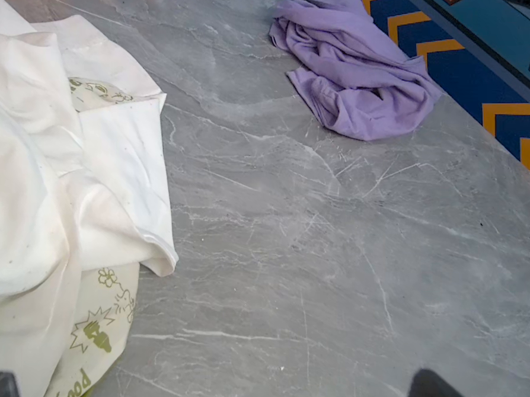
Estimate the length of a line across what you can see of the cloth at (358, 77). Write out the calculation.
Actual span ≈ 27.3 cm
Opposite edges: (283, 0), (410, 131)
Apparent span = √((410 - 283)² + (131 - 0)²) = 182 px
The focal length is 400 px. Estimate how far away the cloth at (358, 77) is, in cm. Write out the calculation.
Depth = focal length · actual span / apparent span = 400 · 27.3 / 182 = 60.0 cm
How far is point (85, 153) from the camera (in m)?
0.321
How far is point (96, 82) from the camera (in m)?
0.417
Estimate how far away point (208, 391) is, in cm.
29.9
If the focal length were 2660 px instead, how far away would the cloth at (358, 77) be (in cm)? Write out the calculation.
Depth = focal length · actual span / apparent span = 2660 · 27.3 / 182 = 399.0 cm
